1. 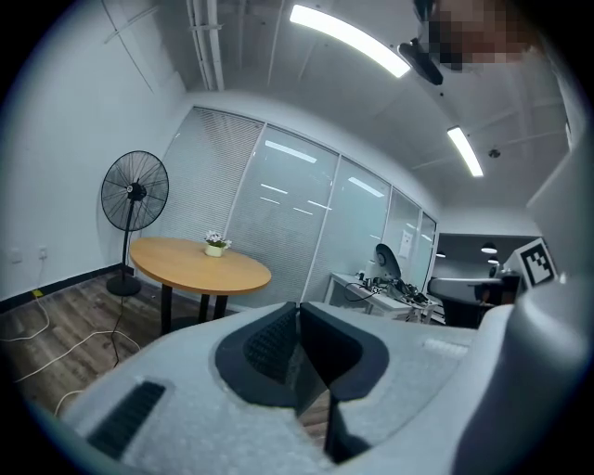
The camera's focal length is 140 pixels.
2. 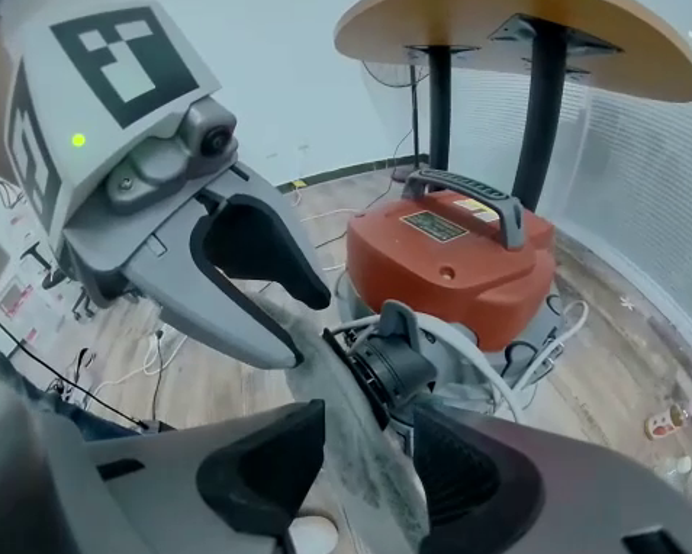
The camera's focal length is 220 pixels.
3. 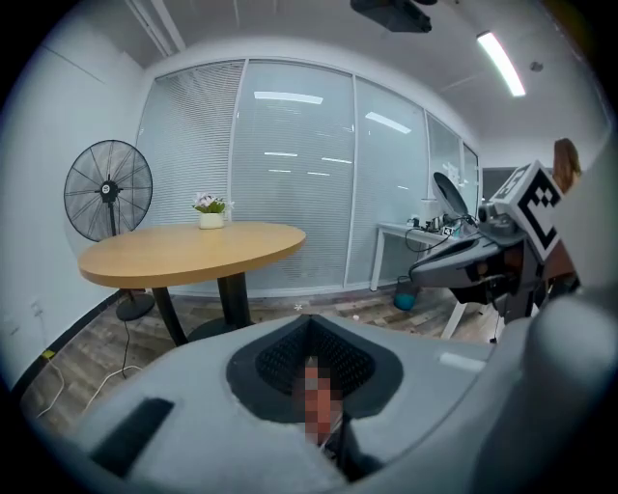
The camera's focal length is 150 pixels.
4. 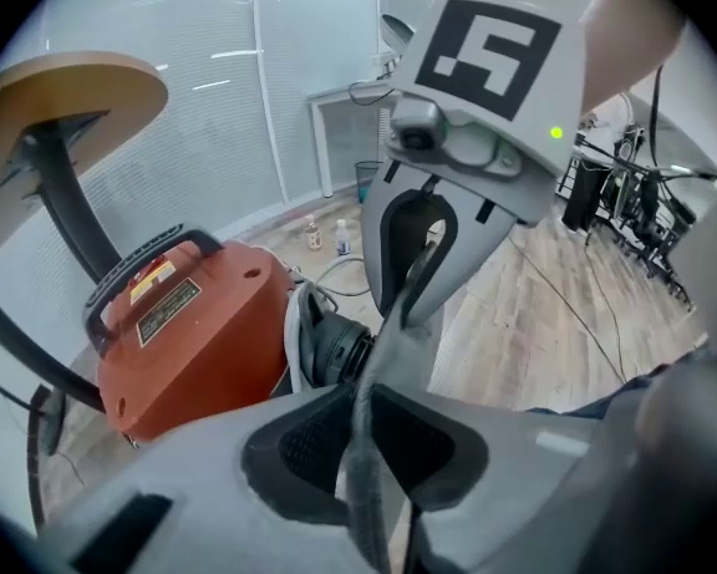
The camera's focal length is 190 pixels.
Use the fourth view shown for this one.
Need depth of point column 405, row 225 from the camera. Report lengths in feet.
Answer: 0.5 feet
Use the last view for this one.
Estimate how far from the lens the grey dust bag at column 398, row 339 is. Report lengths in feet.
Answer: 0.4 feet
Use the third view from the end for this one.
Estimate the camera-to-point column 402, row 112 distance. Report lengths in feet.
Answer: 5.2 feet
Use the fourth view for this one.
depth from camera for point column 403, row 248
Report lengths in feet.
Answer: 0.5 feet
